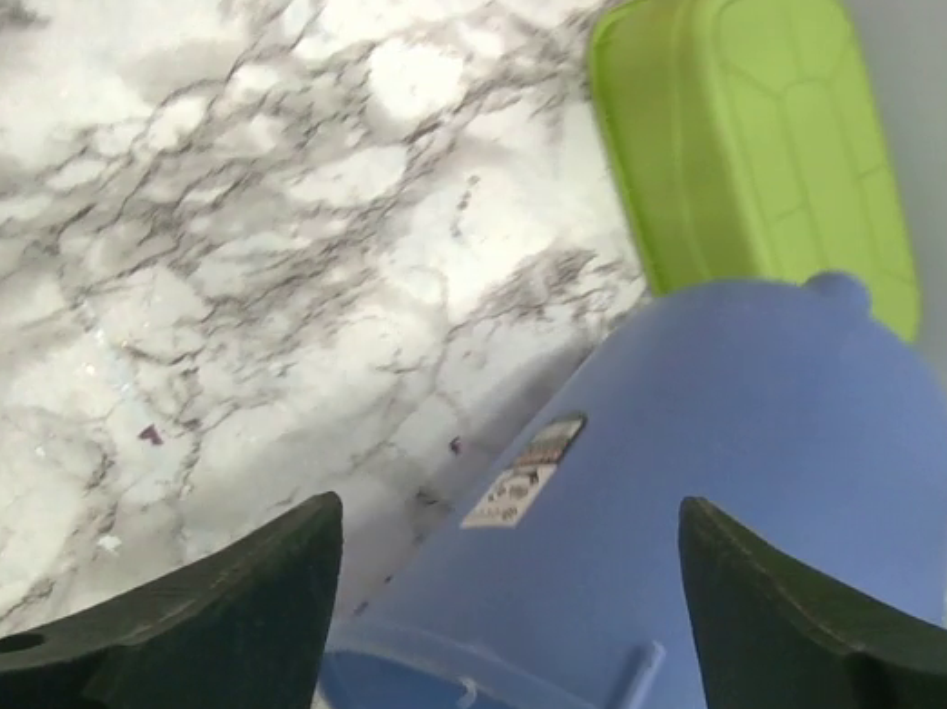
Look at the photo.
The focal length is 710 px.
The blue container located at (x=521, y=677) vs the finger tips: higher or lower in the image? Lower
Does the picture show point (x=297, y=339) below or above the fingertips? Above
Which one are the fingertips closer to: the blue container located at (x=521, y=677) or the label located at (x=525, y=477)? The blue container
